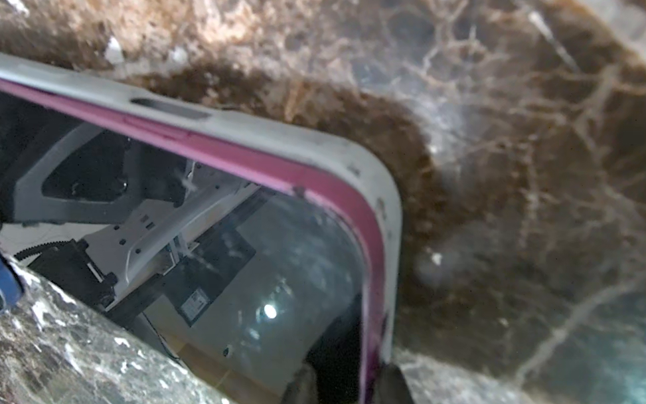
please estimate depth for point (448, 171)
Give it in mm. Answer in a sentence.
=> Measured from the camera, point (448, 171) is 78 mm away.
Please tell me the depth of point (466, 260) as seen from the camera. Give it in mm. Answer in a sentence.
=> From the lens, point (466, 260) is about 86 mm away.
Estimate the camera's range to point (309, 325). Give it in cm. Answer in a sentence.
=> The range from the camera to point (309, 325) is 10.4 cm.
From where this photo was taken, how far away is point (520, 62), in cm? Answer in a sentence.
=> The distance between the lens and point (520, 62) is 6.3 cm.
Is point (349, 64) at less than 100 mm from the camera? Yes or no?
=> Yes
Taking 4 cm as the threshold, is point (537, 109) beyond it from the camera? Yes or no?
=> Yes
